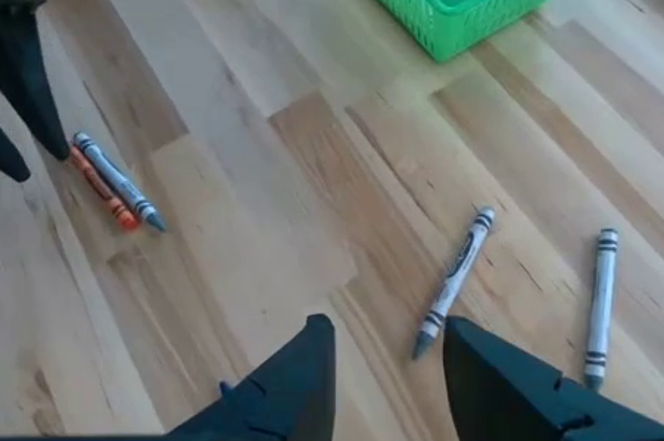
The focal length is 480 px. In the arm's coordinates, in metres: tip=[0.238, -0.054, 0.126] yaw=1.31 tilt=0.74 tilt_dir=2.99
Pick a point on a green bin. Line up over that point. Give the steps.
Green bin: pixel (451, 18)
Going straight down, the gripper lands at: (397, 392)
Offset right in the picture ≈ 0.034 m
Offset up in the picture ≈ 0.187 m
Picture right, in the arm's axes = (cos(yaw), sin(yaw)) = (cos(1.31), sin(1.31)) = (0.258, 0.966)
Picture up, in the arm's axes = (-sin(yaw), cos(yaw)) = (-0.966, 0.258)
Move = offset right × picture right + offset up × picture up = 0.034 × (0.258, 0.966) + 0.187 × (-0.966, 0.258) = (-0.172, 0.081) m
Target = tip + move = (0.238, -0.054) + (-0.172, 0.081) = (0.066, 0.027) m
Distance to move = √((-0.172)² + 0.081²) = 0.190 m
Lined up before moving (within 0.02 m)? 0.190 ≥ 0.02, so no
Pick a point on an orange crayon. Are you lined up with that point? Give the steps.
Orange crayon: pixel (117, 208)
Going straight down, the gripper lands at: (397, 392)
Offset right in the picture ≈ -0.160 m
Offset up in the picture ≈ 0.102 m
Picture right, in the arm's axes = (cos(yaw), sin(yaw)) = (cos(1.31), sin(1.31)) = (0.258, 0.966)
Picture up, in the arm's axes = (-sin(yaw), cos(yaw)) = (-0.966, 0.258)
Move = offset right × picture right + offset up × picture up = -0.160 × (0.258, 0.966) + 0.102 × (-0.966, 0.258) = (-0.140, -0.128) m
Target = tip + move = (0.238, -0.054) + (-0.140, -0.128) = (0.098, -0.182) m
Distance to move = √((-0.140)² + (-0.128)²) = 0.190 m
Lined up (within 0.02 m)? 0.190 ≥ 0.02, so no
